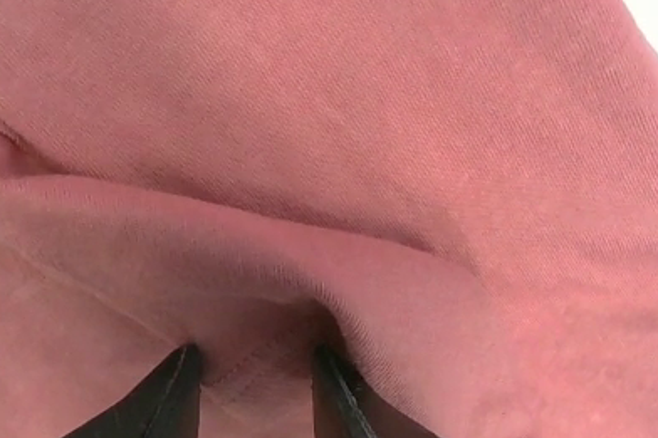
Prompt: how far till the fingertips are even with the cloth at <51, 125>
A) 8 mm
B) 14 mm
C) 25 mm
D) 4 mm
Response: C

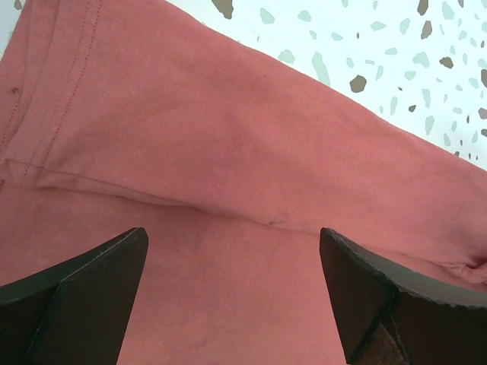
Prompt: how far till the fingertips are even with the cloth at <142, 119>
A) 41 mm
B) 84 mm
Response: B

